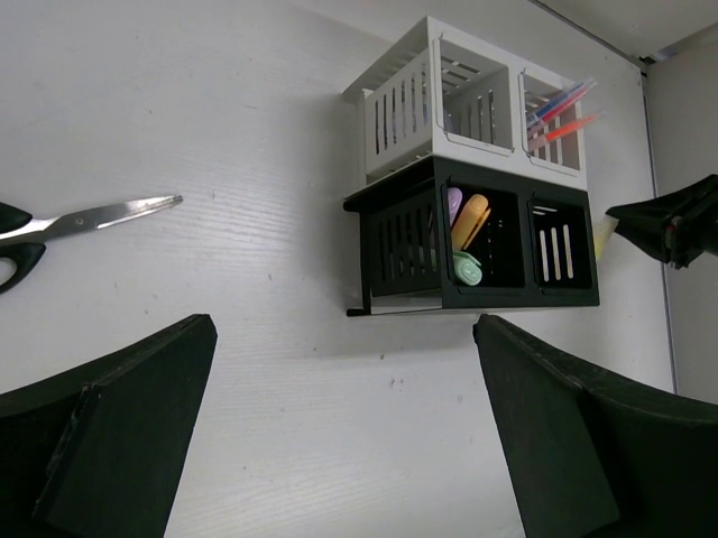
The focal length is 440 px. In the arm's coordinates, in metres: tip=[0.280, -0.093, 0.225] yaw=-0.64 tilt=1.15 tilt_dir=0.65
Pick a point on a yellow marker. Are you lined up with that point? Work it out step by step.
Yellow marker: pixel (475, 213)
Going straight down, the gripper lands at: (206, 341)
Gap right in the picture ≈ 0.161 m
Gap up in the picture ≈ 0.092 m
Picture right, in the arm's axes = (cos(yaw), sin(yaw)) = (cos(-0.64), sin(-0.64)) = (0.802, -0.597)
Picture up, in the arm's axes = (-sin(yaw), cos(yaw)) = (0.597, 0.802)
Move = gap right × picture right + gap up × picture up = 0.161 × (0.802, -0.597) + 0.092 × (0.597, 0.802) = (0.184, -0.022) m
Goal = tip + move = (0.280, -0.093) + (0.184, -0.022) = (0.464, -0.115) m
Distance to move = √(0.184² + (-0.022)²) = 0.185 m
Lined up (within 0.02 m)? 0.185 ≥ 0.02, so no
